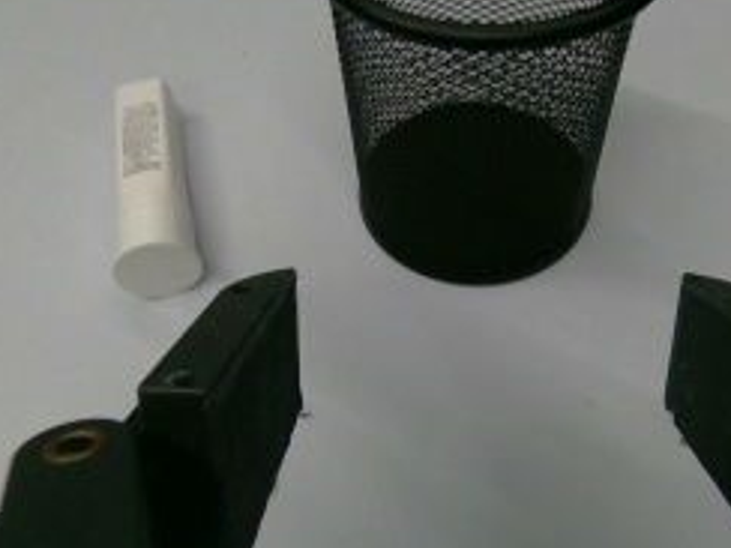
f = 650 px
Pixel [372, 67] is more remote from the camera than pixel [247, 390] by 8 cm.
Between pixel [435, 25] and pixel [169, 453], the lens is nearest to pixel [169, 453].
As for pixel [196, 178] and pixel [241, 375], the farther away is pixel [196, 178].
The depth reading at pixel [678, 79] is 26 cm.
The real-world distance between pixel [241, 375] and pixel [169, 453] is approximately 1 cm.
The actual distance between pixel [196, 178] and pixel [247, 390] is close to 19 cm.
